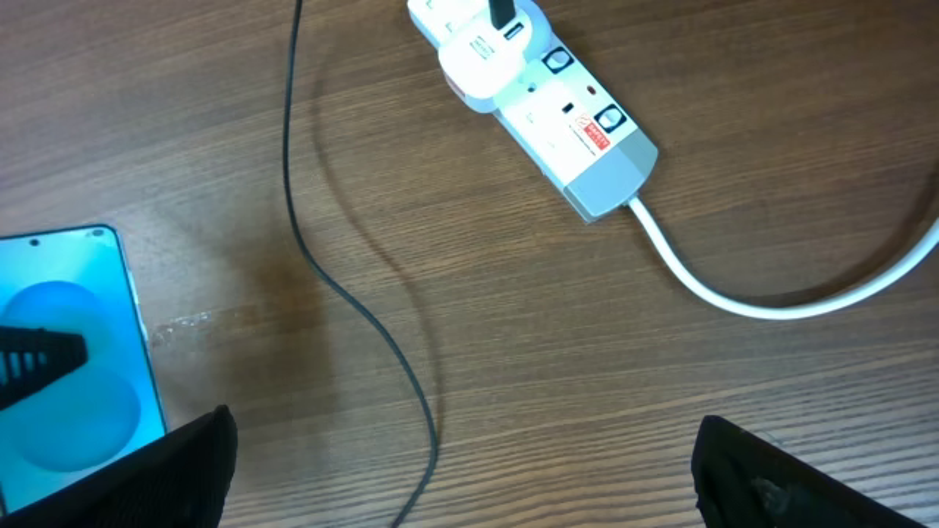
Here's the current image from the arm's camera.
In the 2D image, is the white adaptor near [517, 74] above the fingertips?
yes
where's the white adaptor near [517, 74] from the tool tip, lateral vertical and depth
right: 31 mm, up: 55 mm, forward: 249 mm
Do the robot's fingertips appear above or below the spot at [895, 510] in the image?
above
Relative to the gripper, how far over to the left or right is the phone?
left: 194 mm
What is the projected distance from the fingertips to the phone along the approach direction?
108 mm
